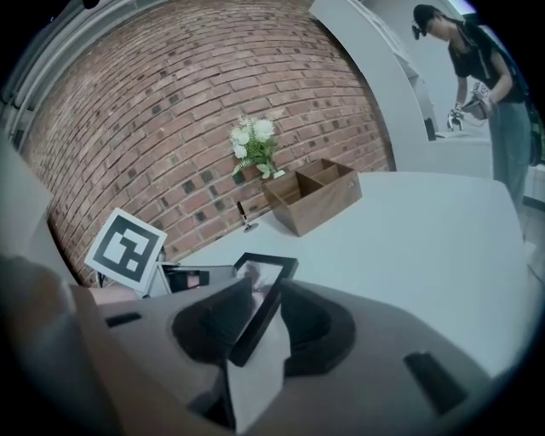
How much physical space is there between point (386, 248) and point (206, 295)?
206 millimetres

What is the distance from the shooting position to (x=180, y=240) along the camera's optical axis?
444 mm

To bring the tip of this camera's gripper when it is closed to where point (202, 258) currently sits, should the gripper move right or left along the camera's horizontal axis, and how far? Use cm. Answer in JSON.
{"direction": "left", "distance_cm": 20.4}

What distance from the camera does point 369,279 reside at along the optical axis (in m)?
0.114

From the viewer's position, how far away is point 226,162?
0.429m

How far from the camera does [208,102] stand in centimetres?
35.7

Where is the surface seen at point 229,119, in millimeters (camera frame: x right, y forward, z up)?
(-137, 395, 358)

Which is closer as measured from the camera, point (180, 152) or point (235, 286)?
point (235, 286)

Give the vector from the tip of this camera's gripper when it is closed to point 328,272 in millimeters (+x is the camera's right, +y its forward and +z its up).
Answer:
(87, 46, -19)

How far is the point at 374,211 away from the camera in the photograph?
205 millimetres

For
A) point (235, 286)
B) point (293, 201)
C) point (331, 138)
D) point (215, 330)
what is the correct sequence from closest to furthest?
point (215, 330), point (235, 286), point (293, 201), point (331, 138)

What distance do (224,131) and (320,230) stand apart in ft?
1.484

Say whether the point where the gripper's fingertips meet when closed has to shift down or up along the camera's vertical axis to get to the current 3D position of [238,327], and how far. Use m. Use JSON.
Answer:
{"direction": "down", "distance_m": 0.039}

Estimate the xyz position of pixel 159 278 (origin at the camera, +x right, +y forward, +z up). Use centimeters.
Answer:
(-10.3, 9.5, -5.9)

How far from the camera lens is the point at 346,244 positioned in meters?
0.177

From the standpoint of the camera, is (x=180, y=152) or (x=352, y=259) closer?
(x=352, y=259)

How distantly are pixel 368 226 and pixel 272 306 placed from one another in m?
0.192

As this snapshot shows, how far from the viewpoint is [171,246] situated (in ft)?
1.439

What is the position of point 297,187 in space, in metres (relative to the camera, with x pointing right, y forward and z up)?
(0.083, 0.340, 0.081)

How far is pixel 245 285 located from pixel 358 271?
5.20 inches

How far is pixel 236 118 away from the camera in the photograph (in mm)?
400

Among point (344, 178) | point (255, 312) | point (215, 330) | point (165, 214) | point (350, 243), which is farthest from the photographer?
point (165, 214)

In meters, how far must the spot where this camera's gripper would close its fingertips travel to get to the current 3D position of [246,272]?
0.111

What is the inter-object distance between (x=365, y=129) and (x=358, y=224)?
756 millimetres

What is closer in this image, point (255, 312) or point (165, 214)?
point (255, 312)

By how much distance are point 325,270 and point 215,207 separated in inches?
16.37

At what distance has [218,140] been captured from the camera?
1.327 feet
